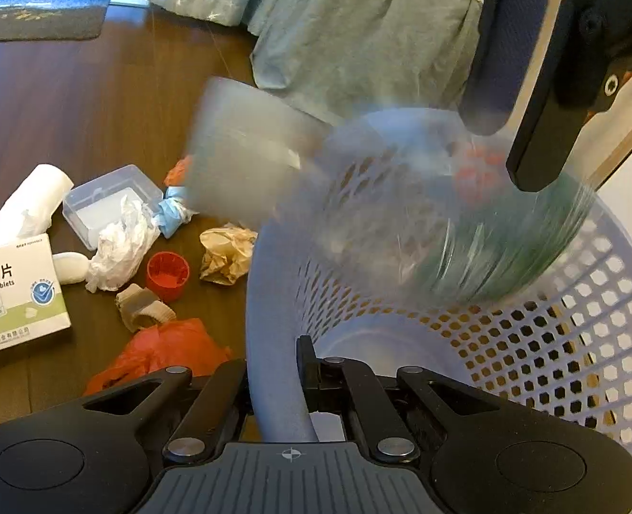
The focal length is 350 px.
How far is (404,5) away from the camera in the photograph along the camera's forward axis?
510 millimetres

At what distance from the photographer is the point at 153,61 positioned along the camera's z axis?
455 millimetres

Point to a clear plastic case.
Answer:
(110, 199)

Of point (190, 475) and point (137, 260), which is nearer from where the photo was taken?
point (190, 475)

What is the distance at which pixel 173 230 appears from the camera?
281mm

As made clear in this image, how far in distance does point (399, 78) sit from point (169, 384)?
0.714 meters

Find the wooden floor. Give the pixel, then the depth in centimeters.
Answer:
(53, 110), 31.4 centimeters

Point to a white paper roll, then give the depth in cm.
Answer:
[24,202], 22.2 cm

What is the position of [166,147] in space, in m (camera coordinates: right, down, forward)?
(-0.179, -0.133, 0.376)

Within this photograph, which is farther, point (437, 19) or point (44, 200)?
point (437, 19)

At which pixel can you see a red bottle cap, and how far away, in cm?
[167,273], 25.8 cm

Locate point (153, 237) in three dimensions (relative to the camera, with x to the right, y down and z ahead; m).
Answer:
(-0.126, -0.015, 0.250)

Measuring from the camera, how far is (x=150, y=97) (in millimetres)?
407

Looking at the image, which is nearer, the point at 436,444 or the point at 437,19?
the point at 436,444

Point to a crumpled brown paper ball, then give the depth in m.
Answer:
(227, 252), 0.264 m

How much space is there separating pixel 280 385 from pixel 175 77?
0.536 m

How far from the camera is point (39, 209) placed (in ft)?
0.752

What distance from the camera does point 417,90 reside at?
0.635m

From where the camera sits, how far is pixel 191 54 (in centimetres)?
51.7

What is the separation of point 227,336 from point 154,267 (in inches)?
3.13

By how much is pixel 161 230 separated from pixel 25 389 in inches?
6.92

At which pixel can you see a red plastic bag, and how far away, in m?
[167,347], 0.183 m

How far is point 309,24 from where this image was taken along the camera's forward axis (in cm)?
53.2
